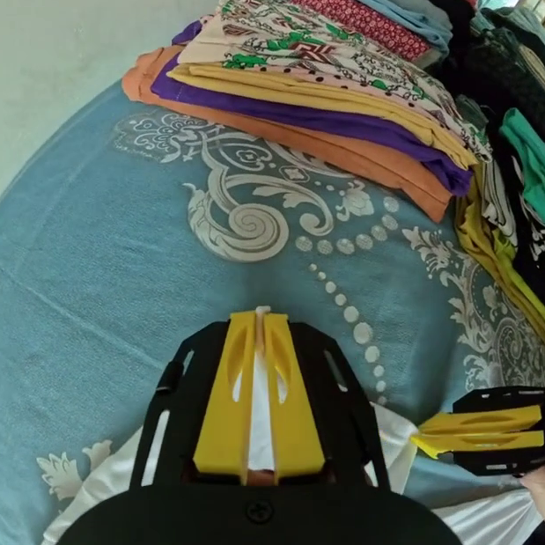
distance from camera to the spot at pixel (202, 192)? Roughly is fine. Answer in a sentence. The spot at pixel (202, 192) sits about 301 millimeters away.
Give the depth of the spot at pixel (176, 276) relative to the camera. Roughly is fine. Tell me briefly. About 251 millimeters from the camera.
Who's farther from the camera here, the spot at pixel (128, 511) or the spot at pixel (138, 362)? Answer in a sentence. The spot at pixel (138, 362) is further.
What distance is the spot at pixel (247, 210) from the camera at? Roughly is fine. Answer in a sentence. The spot at pixel (247, 210) sits about 301 millimeters away.
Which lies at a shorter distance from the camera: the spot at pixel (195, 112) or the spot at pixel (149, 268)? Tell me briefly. Going with the spot at pixel (149, 268).
